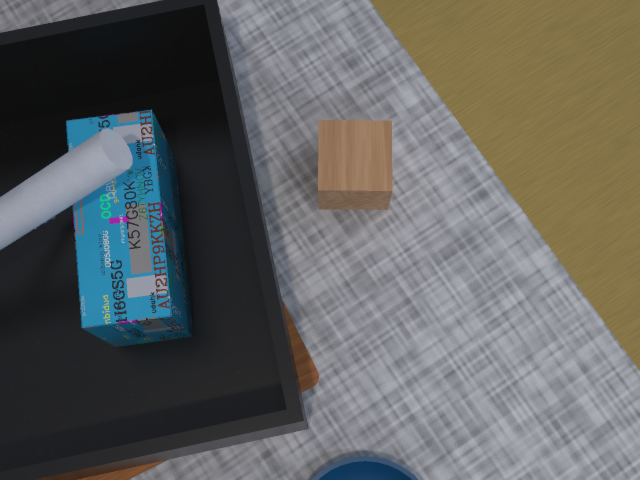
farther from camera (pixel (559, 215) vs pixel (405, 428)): pixel (559, 215)
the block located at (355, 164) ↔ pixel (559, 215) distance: 82.2 centimeters
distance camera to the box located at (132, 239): 57.8 centimeters
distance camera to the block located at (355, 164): 63.8 centimeters
